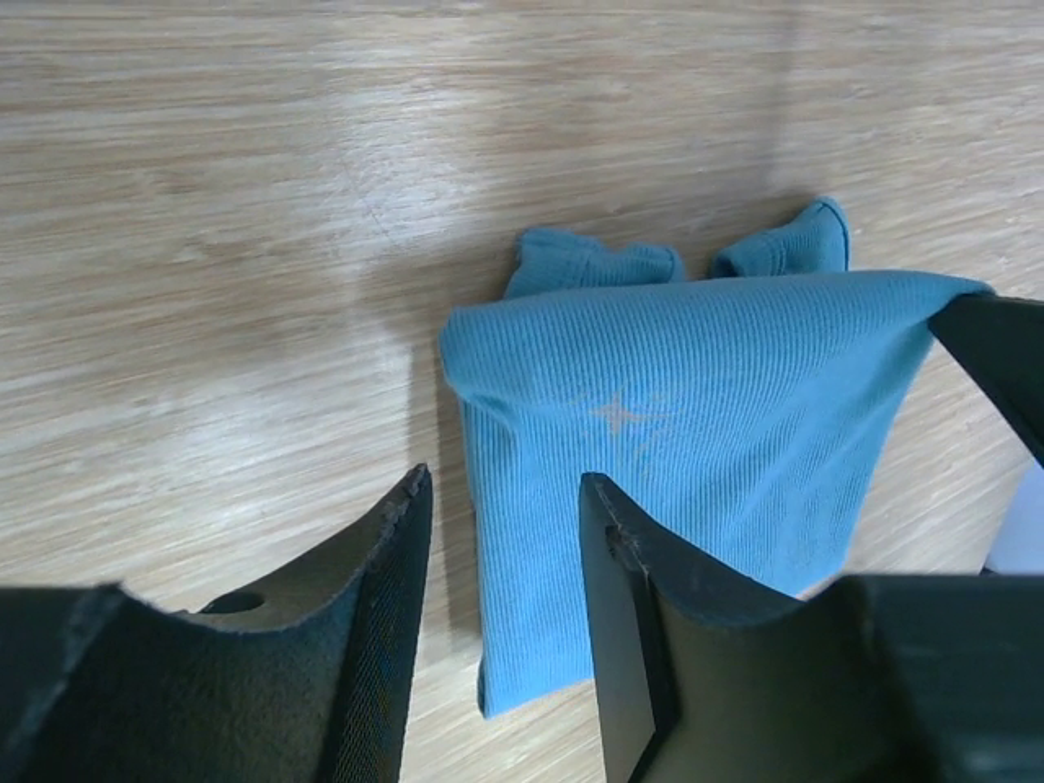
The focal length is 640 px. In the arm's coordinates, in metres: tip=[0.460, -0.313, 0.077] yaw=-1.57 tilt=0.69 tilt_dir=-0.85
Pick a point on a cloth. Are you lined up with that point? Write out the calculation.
Cloth: pixel (734, 398)
Where the gripper would land if lowered vertically: (408, 385)
Offset right in the image: about 0.072 m
Offset up in the image: about 0.002 m
Image right, in the arm's axes = (cos(yaw), sin(yaw)) = (cos(-1.57), sin(-1.57)) = (0.001, -1.000)
Image up, in the arm's axes = (-sin(yaw), cos(yaw)) = (1.000, 0.001)
Move = offset right * image right + offset up * image up = 0.072 * (0.001, -1.000) + 0.002 * (1.000, 0.001) = (0.002, -0.072) m
New position = tip + move = (0.460, -0.313) + (0.002, -0.072) = (0.462, -0.385) m
Distance to move = sqrt(0.002^2 + (-0.072)^2) = 0.072 m
Lined up (within 0.02 m)? 0.072 >= 0.02, so no
